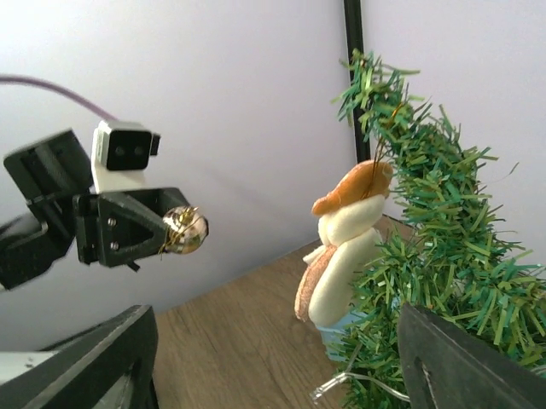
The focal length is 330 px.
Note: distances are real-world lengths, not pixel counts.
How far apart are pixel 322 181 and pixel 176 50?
0.509 metres

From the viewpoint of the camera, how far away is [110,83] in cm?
63.5

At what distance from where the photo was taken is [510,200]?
2.158 feet

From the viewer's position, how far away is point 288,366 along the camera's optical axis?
569 mm

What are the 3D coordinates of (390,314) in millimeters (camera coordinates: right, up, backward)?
(69, -65, -193)

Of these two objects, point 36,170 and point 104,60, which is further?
point 104,60

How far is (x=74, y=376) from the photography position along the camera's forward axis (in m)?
0.058

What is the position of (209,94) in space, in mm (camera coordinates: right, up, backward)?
(-136, 243, -731)

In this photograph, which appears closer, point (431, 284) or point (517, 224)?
point (431, 284)

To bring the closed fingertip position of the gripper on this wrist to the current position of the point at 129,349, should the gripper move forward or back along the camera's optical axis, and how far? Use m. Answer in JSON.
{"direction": "back", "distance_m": 0.018}

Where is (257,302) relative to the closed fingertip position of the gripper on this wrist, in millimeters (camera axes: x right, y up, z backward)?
(-33, -182, -637)

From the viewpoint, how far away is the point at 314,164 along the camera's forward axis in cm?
92.4

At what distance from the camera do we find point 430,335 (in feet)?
0.246

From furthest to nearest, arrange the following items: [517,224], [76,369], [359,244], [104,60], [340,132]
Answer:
1. [340,132]
2. [517,224]
3. [104,60]
4. [359,244]
5. [76,369]

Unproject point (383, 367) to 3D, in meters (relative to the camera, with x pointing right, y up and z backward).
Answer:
(0.063, -0.091, -0.184)

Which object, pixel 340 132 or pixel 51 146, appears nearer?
pixel 51 146

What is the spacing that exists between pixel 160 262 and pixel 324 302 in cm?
65.8

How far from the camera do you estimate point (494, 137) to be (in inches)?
25.29

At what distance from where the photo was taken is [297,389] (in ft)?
1.735

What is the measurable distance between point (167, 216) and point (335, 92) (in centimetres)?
73.7

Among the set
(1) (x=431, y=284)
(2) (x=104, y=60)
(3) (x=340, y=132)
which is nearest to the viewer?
(1) (x=431, y=284)

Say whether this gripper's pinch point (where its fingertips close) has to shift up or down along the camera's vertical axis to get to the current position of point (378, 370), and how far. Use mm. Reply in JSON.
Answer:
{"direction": "down", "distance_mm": 60}

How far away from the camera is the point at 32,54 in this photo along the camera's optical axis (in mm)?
568

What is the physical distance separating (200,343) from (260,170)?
426 millimetres

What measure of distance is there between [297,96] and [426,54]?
30.1 centimetres

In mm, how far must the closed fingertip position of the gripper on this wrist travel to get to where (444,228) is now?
100

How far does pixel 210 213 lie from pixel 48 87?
409 millimetres
